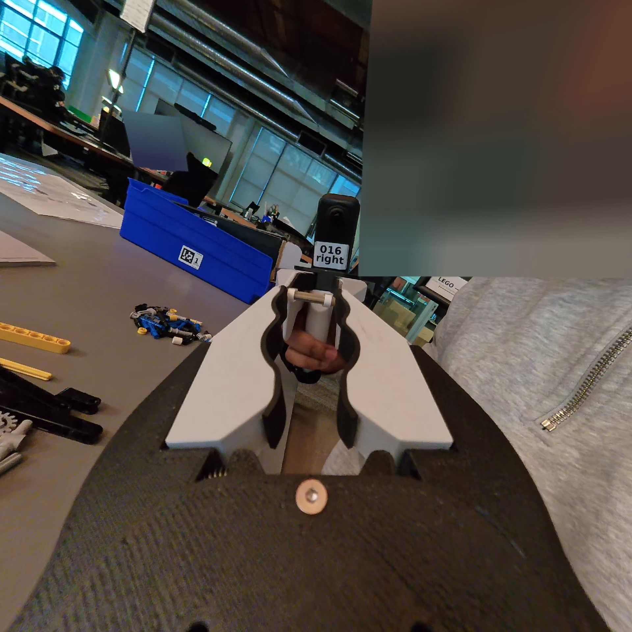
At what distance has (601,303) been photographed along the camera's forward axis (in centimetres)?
16.6

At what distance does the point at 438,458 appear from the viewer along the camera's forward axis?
60 millimetres

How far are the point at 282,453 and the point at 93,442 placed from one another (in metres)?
0.128

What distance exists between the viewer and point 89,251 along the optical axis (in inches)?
14.54

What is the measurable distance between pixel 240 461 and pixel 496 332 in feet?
0.779

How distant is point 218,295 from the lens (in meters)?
0.470

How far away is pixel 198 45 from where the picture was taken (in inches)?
169.33

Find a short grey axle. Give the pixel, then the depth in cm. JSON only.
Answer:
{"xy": [309, 297], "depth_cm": 15.5}

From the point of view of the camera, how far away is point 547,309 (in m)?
0.193

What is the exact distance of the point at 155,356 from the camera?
0.247 meters

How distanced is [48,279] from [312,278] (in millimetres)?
267

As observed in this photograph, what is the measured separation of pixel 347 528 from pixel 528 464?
0.172 metres

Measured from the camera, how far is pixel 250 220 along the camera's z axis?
188.3cm

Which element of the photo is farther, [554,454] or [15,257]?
[15,257]

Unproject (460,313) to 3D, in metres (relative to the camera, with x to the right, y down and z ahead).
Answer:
(0.161, -0.002, 0.295)

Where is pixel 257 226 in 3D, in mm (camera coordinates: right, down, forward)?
(-387, -591, 1748)

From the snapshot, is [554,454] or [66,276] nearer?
[554,454]

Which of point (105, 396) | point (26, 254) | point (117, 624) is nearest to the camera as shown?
point (117, 624)
